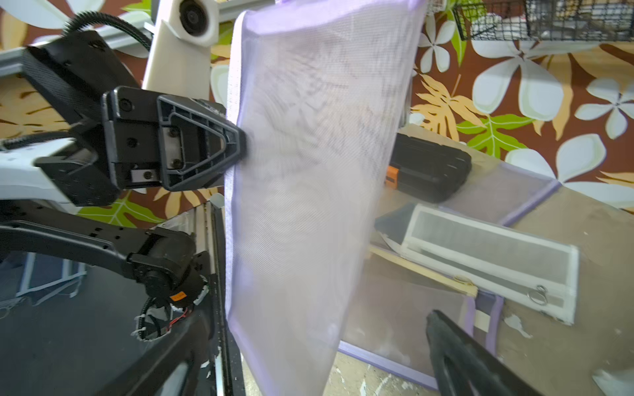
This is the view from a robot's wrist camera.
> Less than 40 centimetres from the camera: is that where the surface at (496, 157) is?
No
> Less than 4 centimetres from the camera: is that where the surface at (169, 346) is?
No
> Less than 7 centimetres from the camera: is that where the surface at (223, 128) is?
No
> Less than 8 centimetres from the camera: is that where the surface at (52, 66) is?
No
